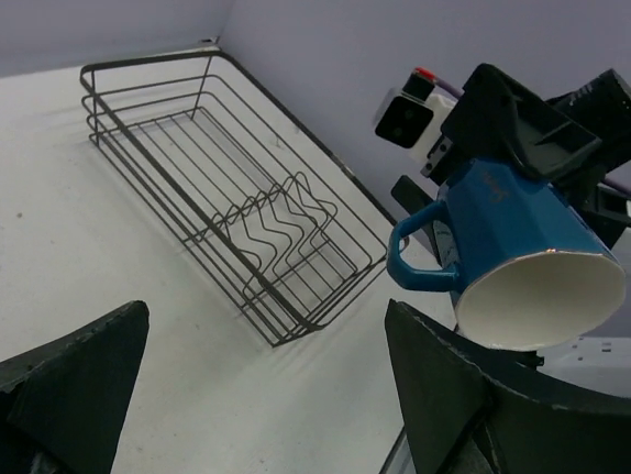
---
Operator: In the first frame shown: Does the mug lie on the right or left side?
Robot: Right.
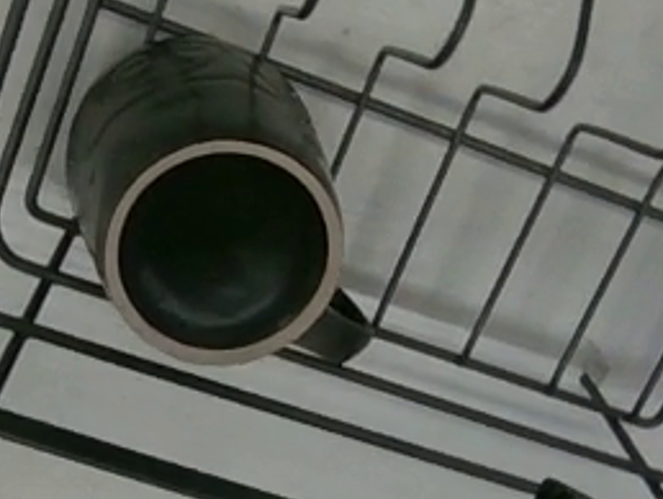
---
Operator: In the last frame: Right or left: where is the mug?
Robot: Left.
